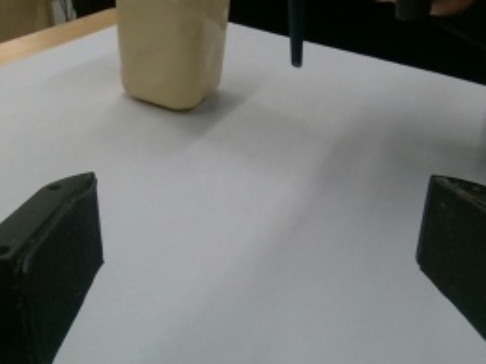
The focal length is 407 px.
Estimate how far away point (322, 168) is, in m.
0.337
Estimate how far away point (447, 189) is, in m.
0.077
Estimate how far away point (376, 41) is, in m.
0.709
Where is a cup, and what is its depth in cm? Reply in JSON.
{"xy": [172, 32], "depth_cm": 33.7}
